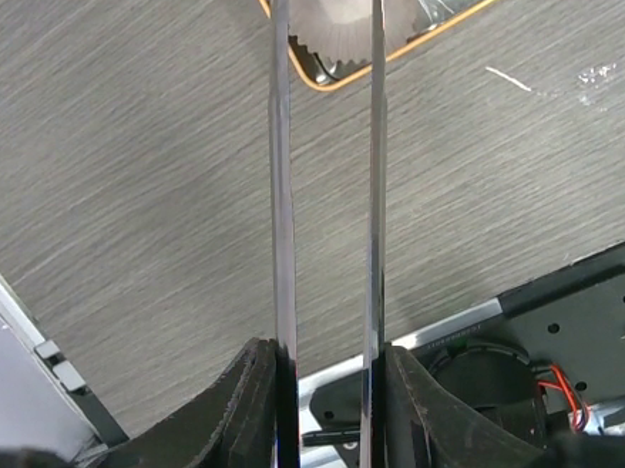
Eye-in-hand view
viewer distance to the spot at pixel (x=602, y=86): 25.6 cm
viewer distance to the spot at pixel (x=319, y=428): 34.7 cm
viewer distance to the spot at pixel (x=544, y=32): 25.4 cm
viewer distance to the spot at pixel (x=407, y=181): 28.9 cm
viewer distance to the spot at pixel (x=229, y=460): 6.7 cm
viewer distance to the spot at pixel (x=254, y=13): 27.7 cm
